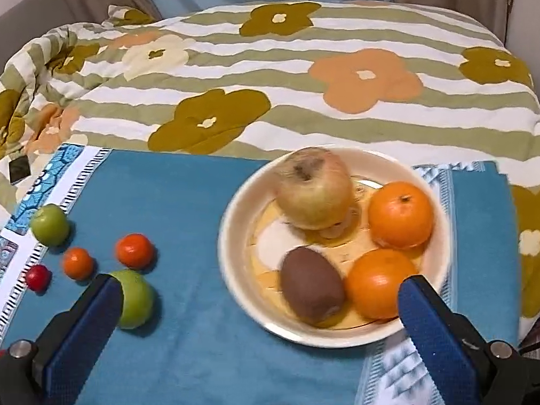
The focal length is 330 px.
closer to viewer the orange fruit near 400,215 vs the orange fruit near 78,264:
The orange fruit near 400,215.
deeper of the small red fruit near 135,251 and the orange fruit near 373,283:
The small red fruit.
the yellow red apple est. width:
6.6 centimeters.
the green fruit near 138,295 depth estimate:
25.7 centimeters.
